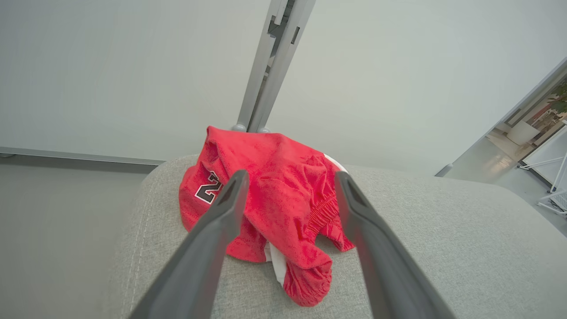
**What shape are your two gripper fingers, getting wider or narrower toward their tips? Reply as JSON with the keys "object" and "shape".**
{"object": "gripper fingers", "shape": "long, narrowing toward the tips"}

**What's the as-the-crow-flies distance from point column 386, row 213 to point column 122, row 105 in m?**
0.57 m

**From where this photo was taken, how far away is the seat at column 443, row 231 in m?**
0.33 m

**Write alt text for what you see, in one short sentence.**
A crumpled red garment with a number on it lies on a grey fabric surface in front of a robot gripper.

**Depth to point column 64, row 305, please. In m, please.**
0.37 m

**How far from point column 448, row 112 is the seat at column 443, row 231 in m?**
0.61 m

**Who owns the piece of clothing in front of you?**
Can't tell from the photo.

